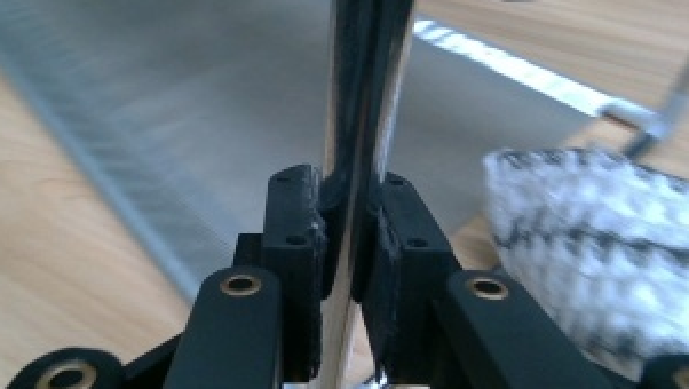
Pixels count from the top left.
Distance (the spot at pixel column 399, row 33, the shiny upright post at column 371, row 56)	4 mm
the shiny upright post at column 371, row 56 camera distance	66 mm
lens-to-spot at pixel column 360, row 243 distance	87 mm
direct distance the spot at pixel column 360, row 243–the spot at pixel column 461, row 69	280 mm
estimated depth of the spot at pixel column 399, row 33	65 mm
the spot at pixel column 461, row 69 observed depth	341 mm
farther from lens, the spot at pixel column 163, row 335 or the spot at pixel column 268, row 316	the spot at pixel column 163, row 335
